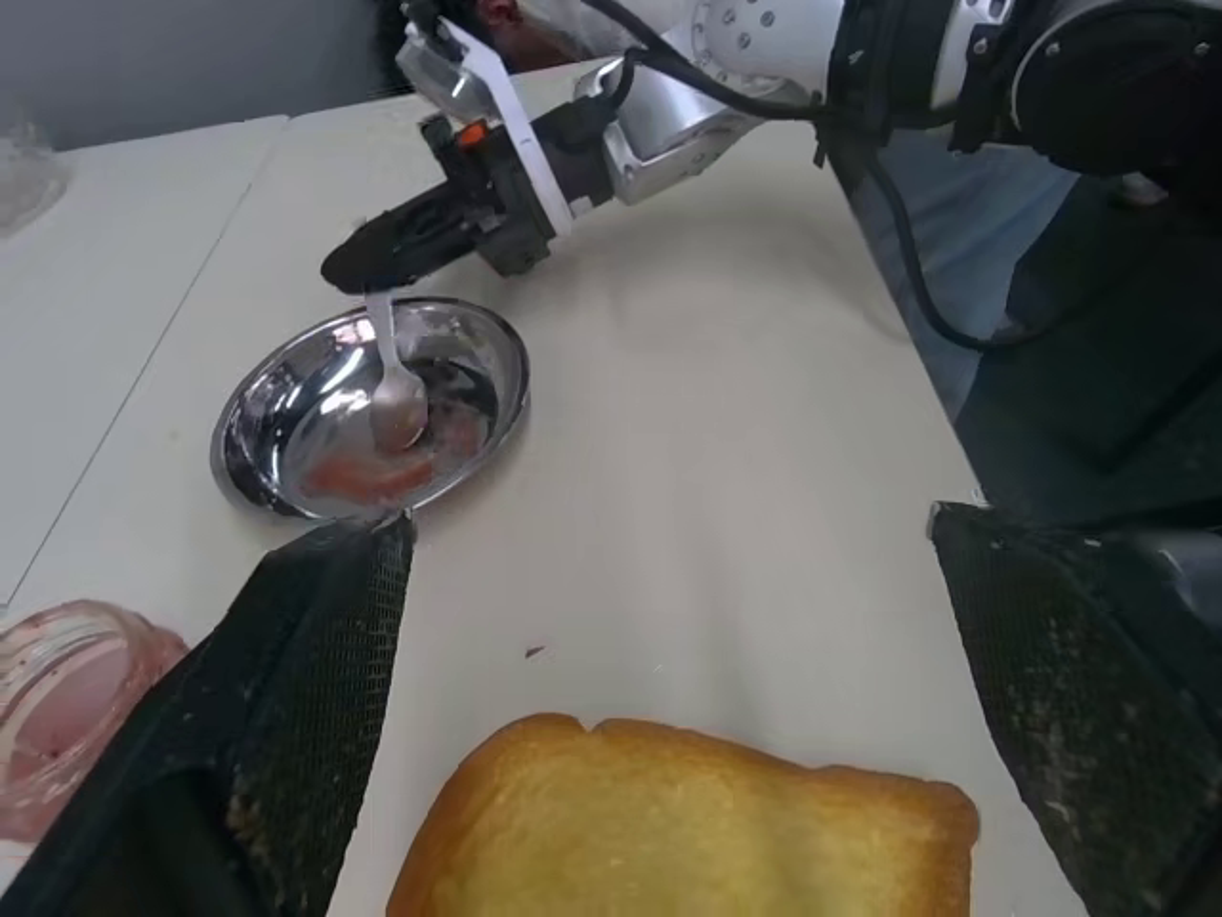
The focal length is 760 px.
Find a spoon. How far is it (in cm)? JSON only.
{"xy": [401, 400], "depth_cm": 34.9}
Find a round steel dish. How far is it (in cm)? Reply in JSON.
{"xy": [294, 453], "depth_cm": 33.4}
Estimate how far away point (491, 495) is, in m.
0.306
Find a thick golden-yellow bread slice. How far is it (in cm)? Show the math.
Pixel: (631, 816)
Edge pixels: (428, 815), (976, 815)
Size in the image = 976 − 428 = 548 px
Physical size ≈ 14.4 cm
Distance from the camera = focal length × physical size ÷ size in the image = 760 × 14.4 ÷ 548 = 20.0 cm
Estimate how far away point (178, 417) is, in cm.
37.5
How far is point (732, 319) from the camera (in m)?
0.354
